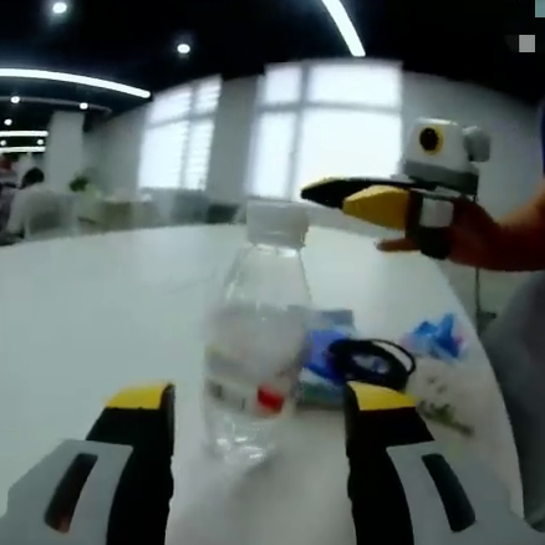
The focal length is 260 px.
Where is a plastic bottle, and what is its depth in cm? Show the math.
Position in the image: (255, 350)
Edge pixels: (208, 328), (306, 336)
Size in the image = √((306 − 208)² + (336 − 328)²) = 98 px
True size ≈ 4.8 cm
Distance = focal length × true size / size in the image = 260 × 4.8 / 98 = 12.7 cm
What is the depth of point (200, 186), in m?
3.386
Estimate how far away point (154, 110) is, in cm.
365.7
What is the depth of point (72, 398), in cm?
17.5
